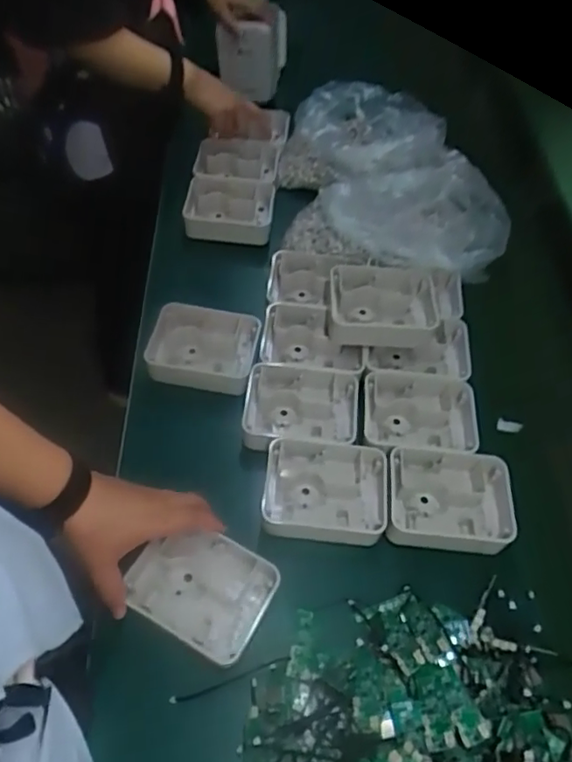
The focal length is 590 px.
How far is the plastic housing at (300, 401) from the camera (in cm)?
68.4
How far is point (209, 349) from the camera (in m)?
0.714
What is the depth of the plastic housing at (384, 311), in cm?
72.4
